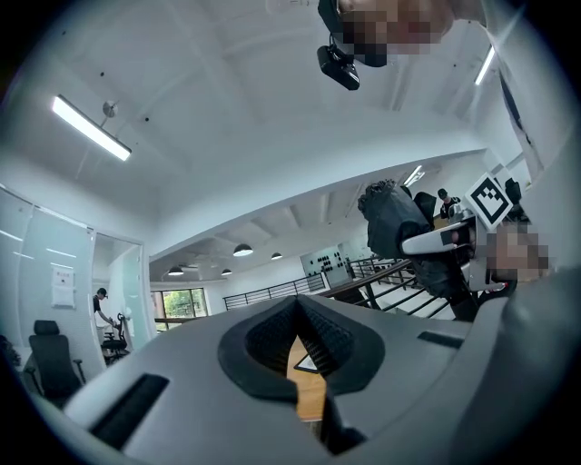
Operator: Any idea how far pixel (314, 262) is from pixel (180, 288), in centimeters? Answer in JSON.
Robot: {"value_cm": 732.2}
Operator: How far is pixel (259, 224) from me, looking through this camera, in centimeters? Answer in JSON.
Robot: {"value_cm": 575.4}
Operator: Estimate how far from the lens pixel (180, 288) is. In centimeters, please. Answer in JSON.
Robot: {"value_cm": 485.4}
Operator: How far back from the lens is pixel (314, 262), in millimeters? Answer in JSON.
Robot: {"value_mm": 8361}
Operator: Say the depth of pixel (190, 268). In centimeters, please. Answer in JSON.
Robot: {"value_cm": 462.1}
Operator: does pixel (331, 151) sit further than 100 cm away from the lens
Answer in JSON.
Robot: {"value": true}
